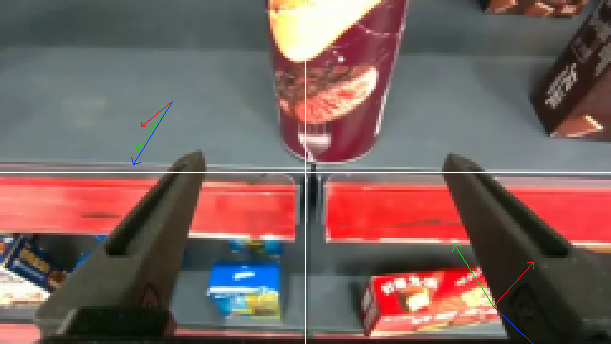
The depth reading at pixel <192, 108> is 228 mm.
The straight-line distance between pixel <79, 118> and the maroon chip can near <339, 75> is 192 mm.
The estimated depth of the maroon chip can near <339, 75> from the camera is 148 mm.
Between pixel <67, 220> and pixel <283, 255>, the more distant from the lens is pixel <283, 255>.
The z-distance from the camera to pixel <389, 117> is 220 mm.
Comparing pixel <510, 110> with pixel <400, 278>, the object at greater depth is pixel <400, 278>.
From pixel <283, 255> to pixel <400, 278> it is 223 mm.
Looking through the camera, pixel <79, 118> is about 222 mm away.
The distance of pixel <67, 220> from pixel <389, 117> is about 229 mm.
